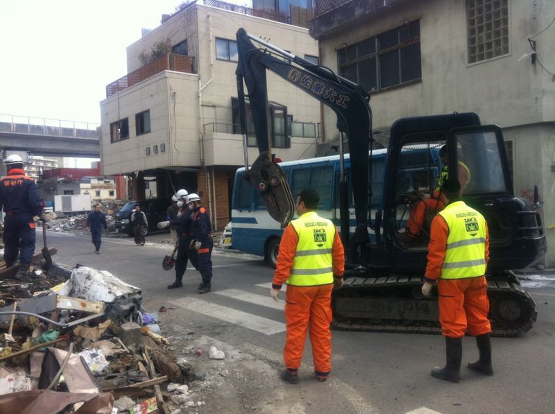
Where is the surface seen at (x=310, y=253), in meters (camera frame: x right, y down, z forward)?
(0.32, 0.46, 4.80)

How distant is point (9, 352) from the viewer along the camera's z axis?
4.65 m

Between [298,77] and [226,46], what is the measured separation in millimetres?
20025

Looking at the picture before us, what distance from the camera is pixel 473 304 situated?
15.7ft

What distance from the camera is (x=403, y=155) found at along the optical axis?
22.5 feet

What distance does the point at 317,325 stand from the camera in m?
4.80

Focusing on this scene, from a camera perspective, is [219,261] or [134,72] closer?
[219,261]

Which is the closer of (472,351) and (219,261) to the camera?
(472,351)

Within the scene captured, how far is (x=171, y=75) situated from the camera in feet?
79.2

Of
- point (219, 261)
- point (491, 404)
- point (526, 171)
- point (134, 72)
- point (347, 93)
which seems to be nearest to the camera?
point (491, 404)

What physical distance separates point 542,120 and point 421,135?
6025 mm

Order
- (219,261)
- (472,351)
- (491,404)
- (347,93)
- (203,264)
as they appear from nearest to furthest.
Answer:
(491,404) → (472,351) → (347,93) → (203,264) → (219,261)

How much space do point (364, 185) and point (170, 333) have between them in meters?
3.39

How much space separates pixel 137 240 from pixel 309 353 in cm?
1477

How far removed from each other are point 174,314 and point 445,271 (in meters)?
4.54

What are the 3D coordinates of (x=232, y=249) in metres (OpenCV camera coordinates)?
(-1.32, 1.25, 14.29)

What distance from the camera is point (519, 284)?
20.8 ft

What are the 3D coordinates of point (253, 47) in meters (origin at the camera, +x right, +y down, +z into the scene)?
(-0.38, -2.50, 7.66)

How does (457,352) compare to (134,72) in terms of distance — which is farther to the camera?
(134,72)

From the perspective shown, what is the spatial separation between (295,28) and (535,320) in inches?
986

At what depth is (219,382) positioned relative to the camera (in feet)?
16.3

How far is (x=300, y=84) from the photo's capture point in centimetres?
727

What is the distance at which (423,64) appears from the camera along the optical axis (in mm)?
13500
